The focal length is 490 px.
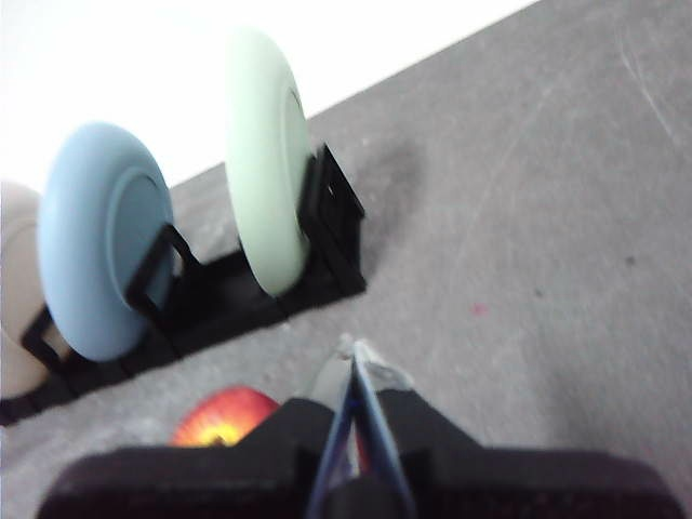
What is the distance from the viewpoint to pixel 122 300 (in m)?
0.386

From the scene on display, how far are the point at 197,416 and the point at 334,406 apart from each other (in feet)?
0.636

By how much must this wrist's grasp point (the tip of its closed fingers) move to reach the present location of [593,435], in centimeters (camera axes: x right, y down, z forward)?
(10.8, 5.4, 8.8)

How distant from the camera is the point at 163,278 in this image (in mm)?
460

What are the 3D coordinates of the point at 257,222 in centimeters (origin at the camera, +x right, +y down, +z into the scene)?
(-5.9, -2.2, 29.9)

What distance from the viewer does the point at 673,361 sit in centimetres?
22.9

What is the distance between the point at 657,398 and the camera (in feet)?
0.722

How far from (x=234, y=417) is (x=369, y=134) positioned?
0.428m

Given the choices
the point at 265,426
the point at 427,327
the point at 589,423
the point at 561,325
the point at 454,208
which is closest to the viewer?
the point at 265,426

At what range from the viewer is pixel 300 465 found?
59mm

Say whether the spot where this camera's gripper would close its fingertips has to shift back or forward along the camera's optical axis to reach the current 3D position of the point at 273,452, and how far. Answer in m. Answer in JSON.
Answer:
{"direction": "back", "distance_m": 0.076}

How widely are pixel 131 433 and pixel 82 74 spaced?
0.592m

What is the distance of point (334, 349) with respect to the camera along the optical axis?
34.4cm

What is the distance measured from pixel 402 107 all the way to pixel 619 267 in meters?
0.393

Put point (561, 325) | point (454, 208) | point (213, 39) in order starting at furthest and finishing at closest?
point (213, 39) → point (454, 208) → point (561, 325)

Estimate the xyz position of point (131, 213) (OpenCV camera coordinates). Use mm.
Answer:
(-183, -36, 400)

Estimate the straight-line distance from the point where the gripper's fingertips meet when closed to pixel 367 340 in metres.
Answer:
0.204

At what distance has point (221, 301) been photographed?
0.459 m

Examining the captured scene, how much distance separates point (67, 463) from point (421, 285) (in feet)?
1.033

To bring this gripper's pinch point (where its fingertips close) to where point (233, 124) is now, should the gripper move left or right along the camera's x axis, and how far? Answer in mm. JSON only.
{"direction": "left", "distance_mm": 71}

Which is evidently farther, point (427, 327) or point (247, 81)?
point (427, 327)

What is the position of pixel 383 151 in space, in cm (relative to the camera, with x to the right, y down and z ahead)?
(3.2, -11.9, 54.6)

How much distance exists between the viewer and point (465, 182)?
42.2cm

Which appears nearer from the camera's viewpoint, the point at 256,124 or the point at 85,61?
the point at 256,124

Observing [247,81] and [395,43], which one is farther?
[395,43]

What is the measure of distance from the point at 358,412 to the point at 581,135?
359 mm

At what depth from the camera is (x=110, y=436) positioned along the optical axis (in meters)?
0.391
